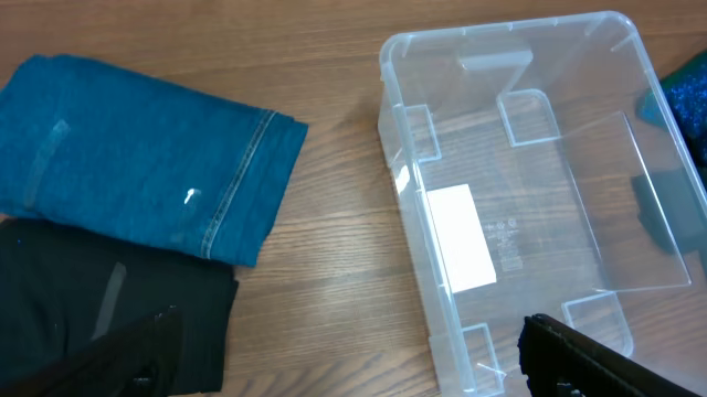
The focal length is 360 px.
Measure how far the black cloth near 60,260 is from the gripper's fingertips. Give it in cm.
Approximately 38 cm
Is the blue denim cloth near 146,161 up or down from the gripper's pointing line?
Down
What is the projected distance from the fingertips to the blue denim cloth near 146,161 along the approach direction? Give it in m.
Approximately 0.27 m
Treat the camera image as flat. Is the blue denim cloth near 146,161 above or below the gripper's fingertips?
Above
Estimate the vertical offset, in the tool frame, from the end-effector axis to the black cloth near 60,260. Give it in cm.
Down: 13 cm
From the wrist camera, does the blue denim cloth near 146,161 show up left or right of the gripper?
Left
